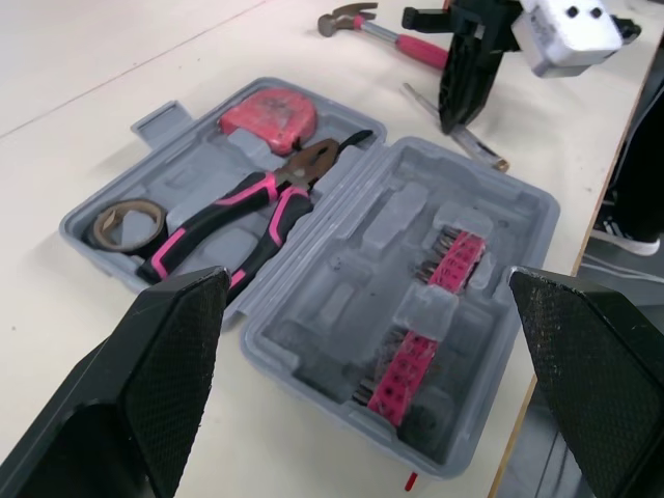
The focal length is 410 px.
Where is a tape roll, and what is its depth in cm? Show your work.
Position in the image: (98, 236)
Edges: (95, 220), (167, 232)
Size in the image = √((167 − 95)² + (232 − 220)²) = 73 px
Actual size ≈ 4.4 cm
Distance from the camera = focal length × actual size / size in the image = 410 × 4.4 / 73 = 24.7 cm
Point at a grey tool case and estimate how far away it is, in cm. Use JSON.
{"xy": [324, 308], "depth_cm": 22.8}
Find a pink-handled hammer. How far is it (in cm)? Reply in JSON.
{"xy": [347, 21], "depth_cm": 42.1}
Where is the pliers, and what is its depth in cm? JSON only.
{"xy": [286, 187], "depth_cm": 27.2}
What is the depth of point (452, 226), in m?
0.259
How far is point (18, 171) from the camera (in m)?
0.277
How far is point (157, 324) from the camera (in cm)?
6.7
